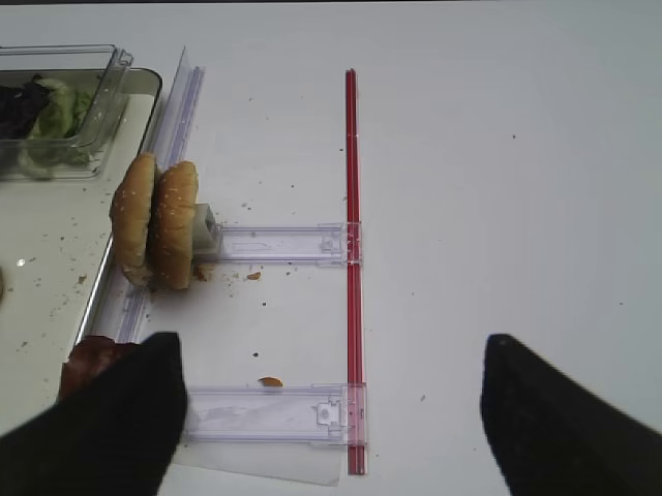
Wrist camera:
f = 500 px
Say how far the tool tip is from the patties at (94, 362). It measures 22.2 centimeters.
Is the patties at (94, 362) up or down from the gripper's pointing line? It's down.
